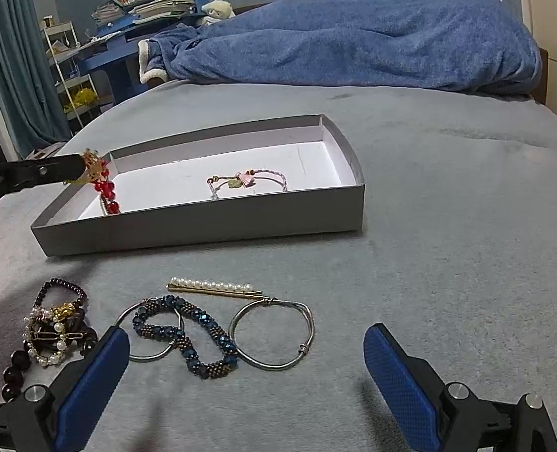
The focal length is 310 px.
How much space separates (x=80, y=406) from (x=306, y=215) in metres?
0.179

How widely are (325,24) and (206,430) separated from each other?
1.170m

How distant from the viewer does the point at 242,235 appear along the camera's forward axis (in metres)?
0.222

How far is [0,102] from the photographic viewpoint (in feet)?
3.894

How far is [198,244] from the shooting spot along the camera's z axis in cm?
22.9

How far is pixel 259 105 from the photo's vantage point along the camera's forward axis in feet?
2.022

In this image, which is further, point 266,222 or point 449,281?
point 266,222

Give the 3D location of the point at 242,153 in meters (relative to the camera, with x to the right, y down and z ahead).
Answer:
(-0.043, -0.090, 0.366)

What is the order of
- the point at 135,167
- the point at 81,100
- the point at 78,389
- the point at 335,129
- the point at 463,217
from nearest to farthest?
the point at 78,389, the point at 463,217, the point at 335,129, the point at 135,167, the point at 81,100

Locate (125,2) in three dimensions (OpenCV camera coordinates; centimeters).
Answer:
(-86.1, -138.9, 129.3)

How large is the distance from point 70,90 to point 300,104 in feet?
6.746

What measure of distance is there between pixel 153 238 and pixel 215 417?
14.7 centimetres

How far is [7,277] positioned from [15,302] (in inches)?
2.30

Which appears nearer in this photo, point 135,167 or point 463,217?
point 463,217

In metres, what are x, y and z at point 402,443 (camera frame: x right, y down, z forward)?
(0.057, 0.090, 0.098)

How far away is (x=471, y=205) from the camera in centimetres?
23.8

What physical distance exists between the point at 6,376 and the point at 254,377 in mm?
165

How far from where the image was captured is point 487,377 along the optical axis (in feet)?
0.372

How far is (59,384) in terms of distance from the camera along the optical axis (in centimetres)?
5.8

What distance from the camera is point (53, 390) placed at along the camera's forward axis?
0.182 ft

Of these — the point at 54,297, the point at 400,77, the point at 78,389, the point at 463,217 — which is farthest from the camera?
the point at 400,77

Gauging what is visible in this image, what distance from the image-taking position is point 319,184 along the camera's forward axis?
0.282m

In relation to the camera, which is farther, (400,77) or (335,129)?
(400,77)
